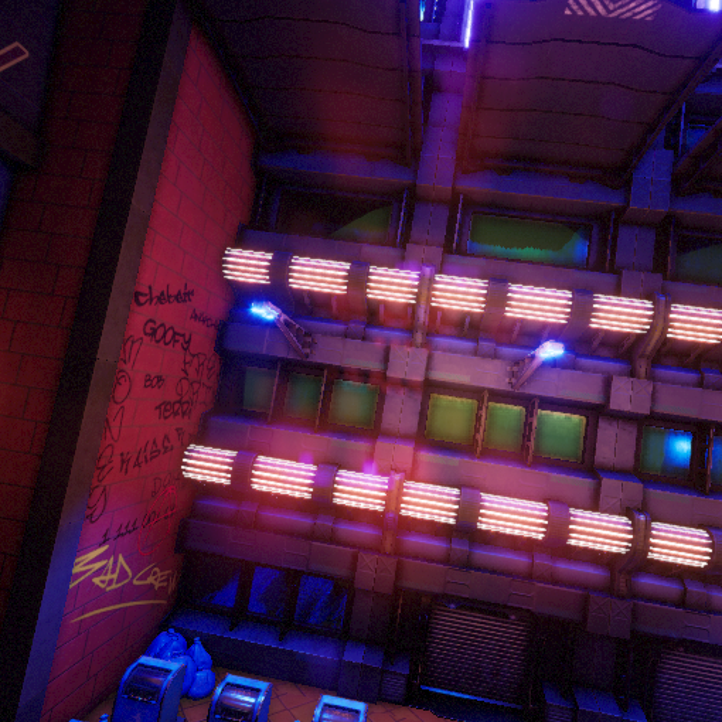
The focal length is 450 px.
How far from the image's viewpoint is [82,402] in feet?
23.6

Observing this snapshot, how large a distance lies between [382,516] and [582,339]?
6.27 metres

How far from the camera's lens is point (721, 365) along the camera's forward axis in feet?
32.4

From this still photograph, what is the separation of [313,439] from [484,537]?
455 cm

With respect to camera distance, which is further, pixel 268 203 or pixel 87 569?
pixel 268 203

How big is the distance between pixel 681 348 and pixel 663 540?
4.20 metres

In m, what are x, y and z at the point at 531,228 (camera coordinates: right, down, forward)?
(4.36, -3.35, 11.16)

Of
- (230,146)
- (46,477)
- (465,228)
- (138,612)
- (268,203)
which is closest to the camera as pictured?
(46,477)

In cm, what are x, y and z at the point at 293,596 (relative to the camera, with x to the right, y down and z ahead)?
(-152, 552, 1077)

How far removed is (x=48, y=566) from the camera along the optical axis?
6.95 meters

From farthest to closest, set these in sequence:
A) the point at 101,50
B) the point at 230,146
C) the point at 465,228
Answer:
1. the point at 465,228
2. the point at 230,146
3. the point at 101,50

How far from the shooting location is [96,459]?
7.57 metres

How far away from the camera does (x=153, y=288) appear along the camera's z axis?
858 cm

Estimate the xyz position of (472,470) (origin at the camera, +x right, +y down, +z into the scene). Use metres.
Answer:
(2.54, 2.47, 10.02)

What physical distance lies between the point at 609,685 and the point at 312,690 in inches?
254

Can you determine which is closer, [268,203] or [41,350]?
[41,350]

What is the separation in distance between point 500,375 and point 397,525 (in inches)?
160

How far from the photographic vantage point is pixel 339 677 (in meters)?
9.96

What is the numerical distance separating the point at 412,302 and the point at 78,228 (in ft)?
20.9

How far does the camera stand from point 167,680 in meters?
7.99

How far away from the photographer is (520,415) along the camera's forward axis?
10682 millimetres

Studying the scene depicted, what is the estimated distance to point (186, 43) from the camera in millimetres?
8178

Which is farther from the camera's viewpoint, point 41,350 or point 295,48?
point 295,48
